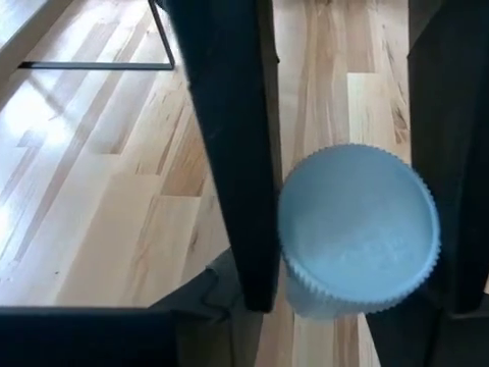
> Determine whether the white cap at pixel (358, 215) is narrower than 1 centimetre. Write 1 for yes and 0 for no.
0
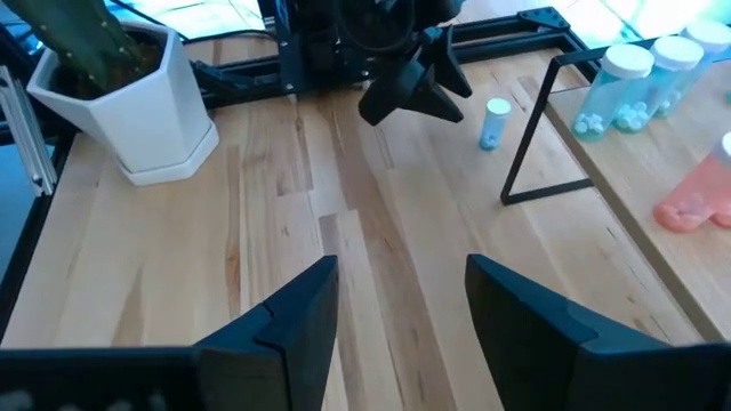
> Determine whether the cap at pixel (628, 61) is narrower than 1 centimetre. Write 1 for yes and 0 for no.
0
